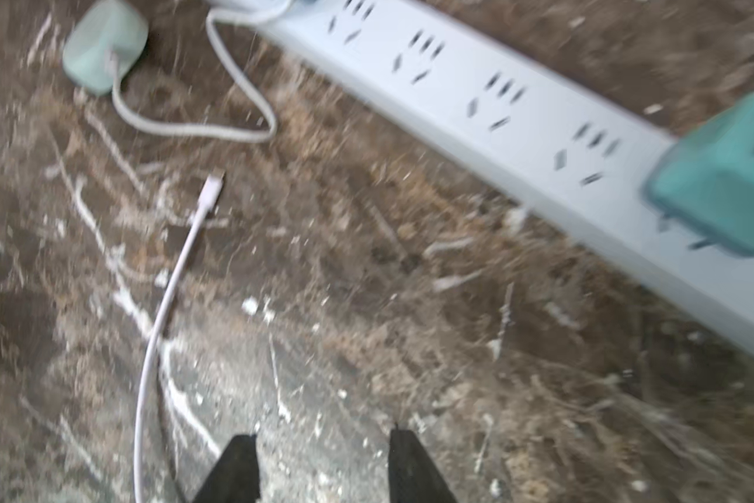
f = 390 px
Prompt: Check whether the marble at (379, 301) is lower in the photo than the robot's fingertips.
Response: no

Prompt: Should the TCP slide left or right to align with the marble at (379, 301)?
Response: right

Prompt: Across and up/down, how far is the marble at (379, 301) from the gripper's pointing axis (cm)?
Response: right by 2.9 cm, down by 3.5 cm

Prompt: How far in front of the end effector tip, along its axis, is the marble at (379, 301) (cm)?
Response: 10.7 cm

